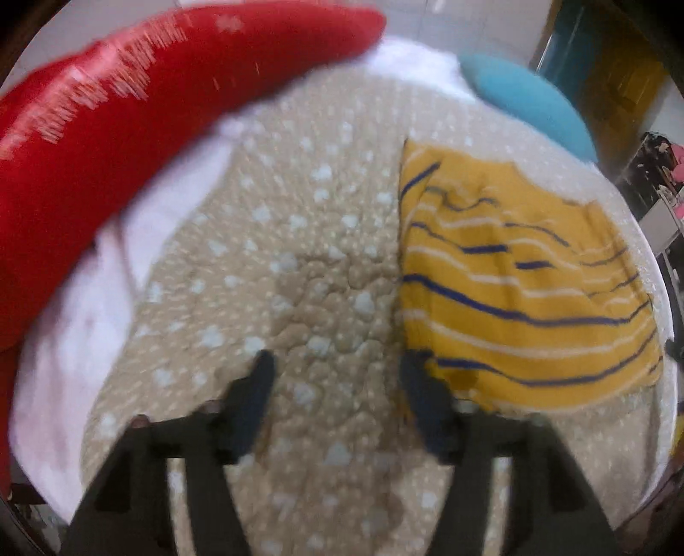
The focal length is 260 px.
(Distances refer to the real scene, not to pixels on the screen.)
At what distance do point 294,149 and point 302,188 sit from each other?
0.057 metres

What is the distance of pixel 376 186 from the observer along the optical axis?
224 millimetres

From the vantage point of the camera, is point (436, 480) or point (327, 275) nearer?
point (436, 480)

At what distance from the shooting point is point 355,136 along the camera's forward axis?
26.1 cm

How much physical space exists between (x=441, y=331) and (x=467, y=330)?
17mm

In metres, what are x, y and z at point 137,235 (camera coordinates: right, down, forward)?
(-0.178, -0.045, 0.179)

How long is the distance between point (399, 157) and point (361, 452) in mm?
271

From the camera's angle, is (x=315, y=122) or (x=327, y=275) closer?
(x=327, y=275)

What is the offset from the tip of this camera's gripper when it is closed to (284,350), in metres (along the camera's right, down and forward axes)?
(-0.032, 0.003, 0.019)

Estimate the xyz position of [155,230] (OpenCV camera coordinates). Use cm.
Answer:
(-15.8, -4.8, 18.3)

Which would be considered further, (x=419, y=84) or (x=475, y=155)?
(x=419, y=84)

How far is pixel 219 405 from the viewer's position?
7.6cm

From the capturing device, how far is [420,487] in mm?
115

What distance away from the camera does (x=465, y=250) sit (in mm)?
164

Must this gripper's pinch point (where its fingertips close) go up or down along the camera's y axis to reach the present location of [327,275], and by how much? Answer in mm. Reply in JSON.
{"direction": "up", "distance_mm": 42}

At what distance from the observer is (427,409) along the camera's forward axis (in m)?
0.081

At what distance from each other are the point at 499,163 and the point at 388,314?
27.8 centimetres

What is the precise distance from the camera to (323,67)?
0.365 meters

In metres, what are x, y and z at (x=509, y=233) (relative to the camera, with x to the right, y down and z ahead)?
(0.128, -0.040, 0.165)

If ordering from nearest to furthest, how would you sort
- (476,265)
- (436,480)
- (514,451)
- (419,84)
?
(514,451) < (436,480) < (476,265) < (419,84)

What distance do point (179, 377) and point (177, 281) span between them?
0.067m

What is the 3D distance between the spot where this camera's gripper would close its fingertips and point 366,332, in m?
0.035

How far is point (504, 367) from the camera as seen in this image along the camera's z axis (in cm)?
13.0

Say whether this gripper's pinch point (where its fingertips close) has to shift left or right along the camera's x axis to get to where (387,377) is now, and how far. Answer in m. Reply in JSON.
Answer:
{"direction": "right", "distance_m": 0.029}

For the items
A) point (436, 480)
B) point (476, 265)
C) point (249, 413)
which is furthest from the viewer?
point (476, 265)

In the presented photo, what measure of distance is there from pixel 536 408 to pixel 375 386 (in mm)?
112

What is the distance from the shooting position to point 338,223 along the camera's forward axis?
0.652 ft
